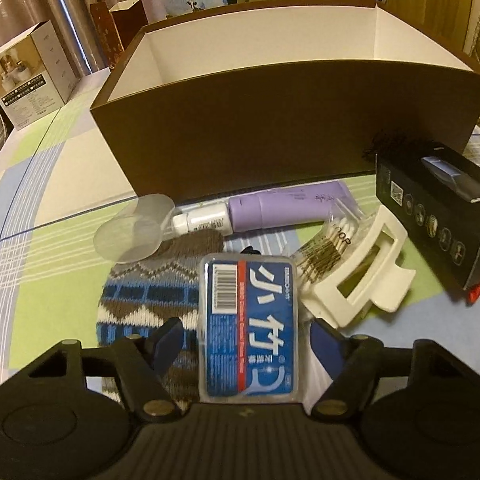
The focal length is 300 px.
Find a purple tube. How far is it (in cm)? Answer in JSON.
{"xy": [301, 204], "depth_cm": 23.0}
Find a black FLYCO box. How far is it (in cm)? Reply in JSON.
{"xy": [468, 224], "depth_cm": 14.1}
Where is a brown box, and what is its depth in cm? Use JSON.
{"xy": [259, 93], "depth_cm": 18.2}
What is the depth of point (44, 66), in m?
0.368
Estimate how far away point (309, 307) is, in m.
0.180
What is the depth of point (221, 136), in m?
0.212
